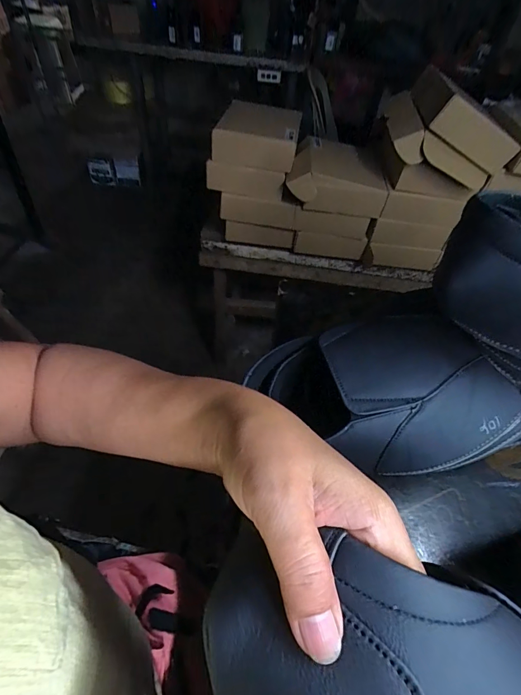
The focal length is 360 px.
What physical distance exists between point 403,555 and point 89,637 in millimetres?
184

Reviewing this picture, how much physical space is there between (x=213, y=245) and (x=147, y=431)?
92.3 cm

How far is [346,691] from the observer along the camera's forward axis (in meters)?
0.131

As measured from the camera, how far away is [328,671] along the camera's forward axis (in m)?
0.135

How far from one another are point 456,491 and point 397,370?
17.4 cm

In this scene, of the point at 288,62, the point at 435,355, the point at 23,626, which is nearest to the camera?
the point at 23,626

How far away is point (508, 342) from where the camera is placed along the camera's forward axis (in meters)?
0.277

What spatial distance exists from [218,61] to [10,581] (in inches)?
75.40

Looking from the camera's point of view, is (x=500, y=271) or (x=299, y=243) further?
(x=299, y=243)

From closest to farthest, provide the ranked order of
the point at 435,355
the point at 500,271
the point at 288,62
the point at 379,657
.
the point at 379,657, the point at 500,271, the point at 435,355, the point at 288,62

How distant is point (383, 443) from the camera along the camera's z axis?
31.5 centimetres

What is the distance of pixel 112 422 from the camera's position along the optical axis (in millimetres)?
246

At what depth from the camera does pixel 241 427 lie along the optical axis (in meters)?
0.176

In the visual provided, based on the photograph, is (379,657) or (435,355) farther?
(435,355)

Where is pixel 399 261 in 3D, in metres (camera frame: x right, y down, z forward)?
(0.399, -0.247, 1.042)

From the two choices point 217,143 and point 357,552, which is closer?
point 357,552

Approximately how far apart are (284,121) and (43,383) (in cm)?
99.0

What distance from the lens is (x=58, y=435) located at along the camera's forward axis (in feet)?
0.933

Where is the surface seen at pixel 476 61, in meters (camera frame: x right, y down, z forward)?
(0.995, -1.314, 1.670)

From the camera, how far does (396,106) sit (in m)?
1.042

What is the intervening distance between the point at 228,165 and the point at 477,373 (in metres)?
0.781

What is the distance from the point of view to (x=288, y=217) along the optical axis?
96.6 cm

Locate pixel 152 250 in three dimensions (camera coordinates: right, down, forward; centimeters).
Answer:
(-44.6, -40.0, 150.3)
